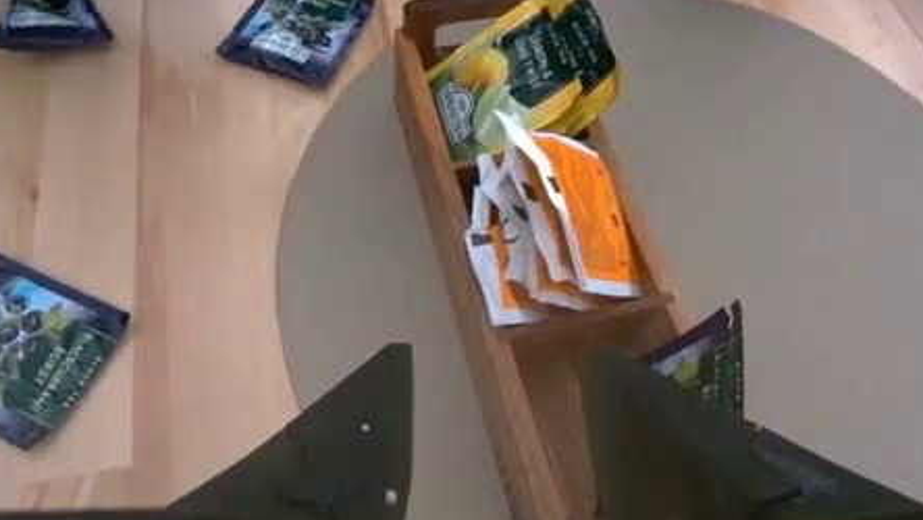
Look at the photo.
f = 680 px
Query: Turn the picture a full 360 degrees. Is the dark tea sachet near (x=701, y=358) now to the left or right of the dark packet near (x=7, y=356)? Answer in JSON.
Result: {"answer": "right"}
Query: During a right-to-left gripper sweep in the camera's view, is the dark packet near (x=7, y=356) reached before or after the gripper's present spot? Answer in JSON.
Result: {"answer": "after"}
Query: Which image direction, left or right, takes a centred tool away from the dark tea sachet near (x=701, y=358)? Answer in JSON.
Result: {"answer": "left"}
